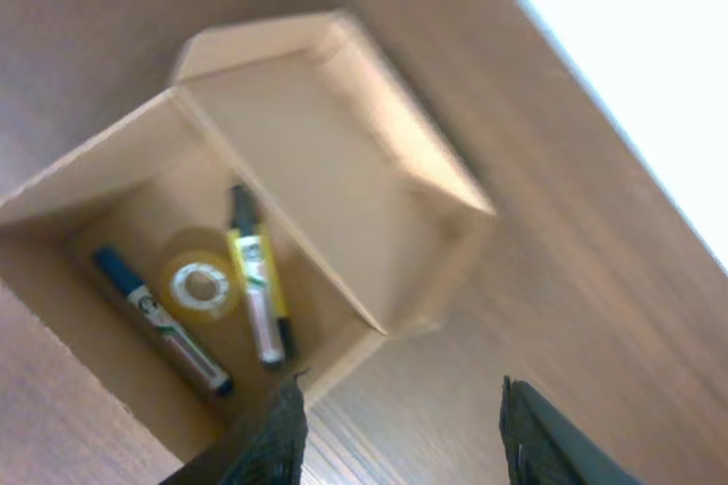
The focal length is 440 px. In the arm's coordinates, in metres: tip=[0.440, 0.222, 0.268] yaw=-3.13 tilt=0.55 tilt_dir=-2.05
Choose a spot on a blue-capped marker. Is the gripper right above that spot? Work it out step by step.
Blue-capped marker: at (213, 377)
Spot straight below the gripper: (314, 298)
Offset right in the image ≈ -0.074 m
Offset up in the image ≈ -0.058 m
Image right, in the arm's axes = (cos(yaw), sin(yaw)) = (cos(-3.13), sin(-3.13)) = (-1.000, -0.012)
Image up, in the arm's axes = (-sin(yaw), cos(yaw)) = (0.012, -1.000)
Move = offset right × image right + offset up × image up = -0.074 × (-1.000, -0.012) + (-0.058) × (0.012, -1.000) = (0.073, 0.059) m
Goal = tip + move = (0.440, 0.222) + (0.073, 0.059) = (0.513, 0.281) m
Distance to move = √(0.073² + 0.059²) = 0.094 m
Lined up (within 0.02 m)? 0.094 ≥ 0.02, so no
